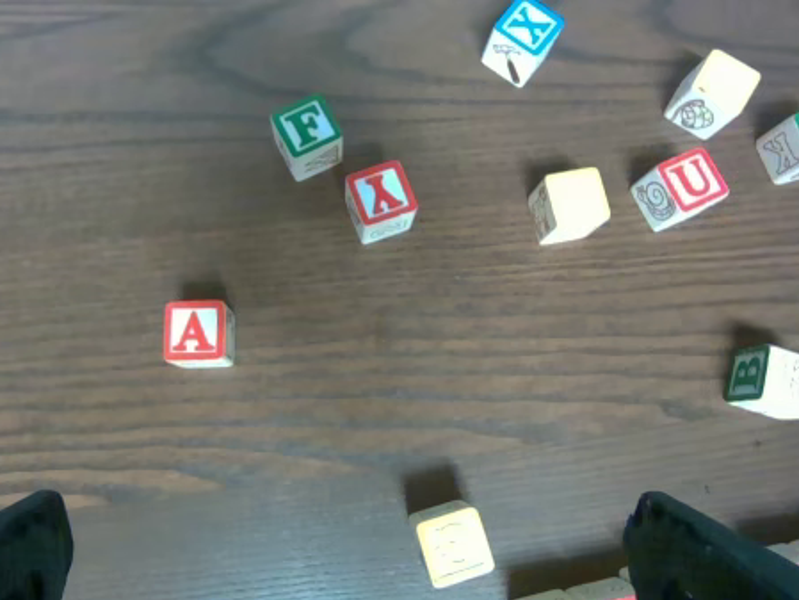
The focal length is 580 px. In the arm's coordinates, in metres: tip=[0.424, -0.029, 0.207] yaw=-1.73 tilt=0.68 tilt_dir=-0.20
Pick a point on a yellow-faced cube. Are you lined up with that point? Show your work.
Yellow-faced cube: pixel (449, 524)
Spot straight below the gripper: (329, 475)
Offset right in the image ~ 0.057 m
Offset up in the image ~ -0.020 m
Image right, in the arm's axes = (cos(yaw), sin(yaw)) = (cos(-1.73), sin(-1.73)) = (-0.159, -0.987)
Image up, in the arm's axes = (-sin(yaw), cos(yaw)) = (0.987, -0.159)
Move = offset right * image right + offset up * image up = 0.057 * (-0.159, -0.987) + (-0.020) * (0.987, -0.159) = (-0.029, -0.053) m
Target = tip + move = (0.424, -0.029) + (-0.029, -0.053) = (0.395, -0.082) m
Distance to move = sqrt((-0.029)**2 + (-0.053)**2) = 0.060 m
Lined up (within 0.02 m)? 0.060 >= 0.02, so no
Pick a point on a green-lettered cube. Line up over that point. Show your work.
Green-lettered cube: pixel (306, 127)
Spot straight below the gripper: (329, 475)
Offset right in the image ~ -0.014 m
Offset up in the image ~ 0.182 m
Image right, in the arm's axes = (cos(yaw), sin(yaw)) = (cos(-1.73), sin(-1.73)) = (-0.159, -0.987)
Image up, in the arm's axes = (-sin(yaw), cos(yaw)) = (0.987, -0.159)
Move = offset right * image right + offset up * image up = -0.014 * (-0.159, -0.987) + 0.182 * (0.987, -0.159) = (0.182, -0.015) m
Target = tip + move = (0.424, -0.029) + (0.182, -0.015) = (0.606, -0.044) m
Distance to move = sqrt(0.182**2 + (-0.015)**2) = 0.183 m
Already lined up (within 0.02 m)? 0.183 >= 0.02, so no
